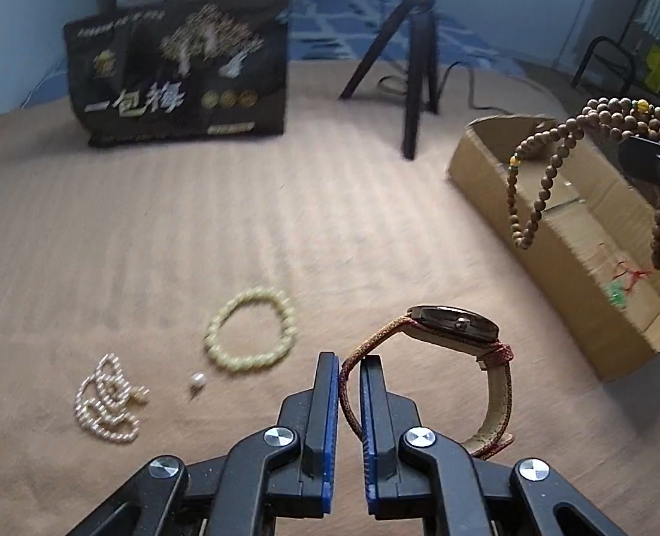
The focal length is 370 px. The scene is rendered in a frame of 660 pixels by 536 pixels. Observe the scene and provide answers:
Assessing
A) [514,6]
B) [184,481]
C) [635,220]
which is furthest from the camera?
[514,6]

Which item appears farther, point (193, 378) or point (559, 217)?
point (559, 217)

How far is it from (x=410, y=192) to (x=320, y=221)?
3.71 inches

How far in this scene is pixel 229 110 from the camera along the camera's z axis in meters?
0.334

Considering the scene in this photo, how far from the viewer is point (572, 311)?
0.246 m

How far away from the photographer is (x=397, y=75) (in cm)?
48.4

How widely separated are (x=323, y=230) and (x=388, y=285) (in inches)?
2.72

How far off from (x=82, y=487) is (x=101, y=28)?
15.06 inches

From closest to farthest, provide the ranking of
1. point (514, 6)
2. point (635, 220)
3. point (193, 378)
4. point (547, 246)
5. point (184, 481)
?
1. point (184, 481)
2. point (193, 378)
3. point (547, 246)
4. point (635, 220)
5. point (514, 6)

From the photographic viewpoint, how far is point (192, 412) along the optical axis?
203 mm

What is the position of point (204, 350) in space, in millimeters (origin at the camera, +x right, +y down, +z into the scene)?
(-82, 53, 227)

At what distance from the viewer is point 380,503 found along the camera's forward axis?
0.211 ft

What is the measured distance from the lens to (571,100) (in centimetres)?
139.3

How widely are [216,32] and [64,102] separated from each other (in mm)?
301

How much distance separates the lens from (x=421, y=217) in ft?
1.032

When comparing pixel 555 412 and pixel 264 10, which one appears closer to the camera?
pixel 555 412

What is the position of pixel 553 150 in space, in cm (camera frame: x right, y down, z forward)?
(26.9, -14.4, 37.2)

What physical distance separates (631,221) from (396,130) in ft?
0.954

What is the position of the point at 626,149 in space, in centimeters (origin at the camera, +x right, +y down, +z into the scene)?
(10.9, -4.5, 9.9)

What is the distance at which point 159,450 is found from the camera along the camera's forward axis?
0.186 meters

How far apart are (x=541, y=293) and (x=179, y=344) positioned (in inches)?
11.22

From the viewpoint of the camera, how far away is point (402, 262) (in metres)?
0.283

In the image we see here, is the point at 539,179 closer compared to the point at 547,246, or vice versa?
the point at 547,246
